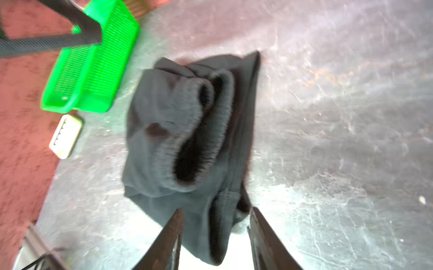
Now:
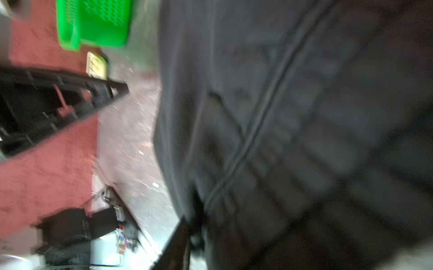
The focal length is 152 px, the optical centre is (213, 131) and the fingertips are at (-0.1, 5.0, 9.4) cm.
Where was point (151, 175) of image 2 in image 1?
[113, 223]
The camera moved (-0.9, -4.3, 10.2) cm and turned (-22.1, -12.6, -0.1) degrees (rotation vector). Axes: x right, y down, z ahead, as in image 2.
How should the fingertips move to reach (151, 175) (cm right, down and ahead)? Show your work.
Match in image 1: (113, 223)
Lens distortion: small, but non-square pixels can throw off triangulation
Depth by eye ≈ 30.9 cm
Right of the camera ≈ -12.6 cm
Down from the camera ≈ 8.5 cm
Offset = (right, down, depth) − fingertips = (-12.6, 8.5, 30.9) − (-0.1, 5.0, 9.4) = (-12.5, 3.5, 21.5) cm
Between the fingers? no
